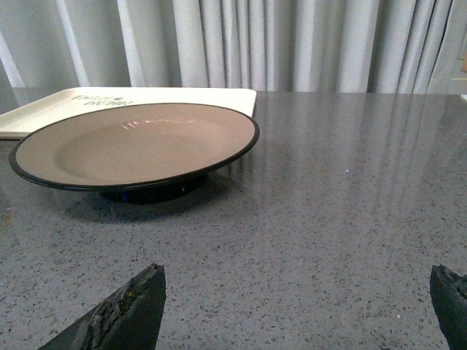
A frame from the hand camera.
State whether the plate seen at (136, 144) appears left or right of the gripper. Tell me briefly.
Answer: Should be left.
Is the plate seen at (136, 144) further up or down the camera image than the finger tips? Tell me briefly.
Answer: The plate seen at (136, 144) is further up in the camera image.
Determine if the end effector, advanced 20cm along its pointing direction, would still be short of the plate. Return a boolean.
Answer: True
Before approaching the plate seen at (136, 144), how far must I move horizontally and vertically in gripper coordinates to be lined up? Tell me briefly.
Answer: It's 15.9cm left and 6.5cm down.
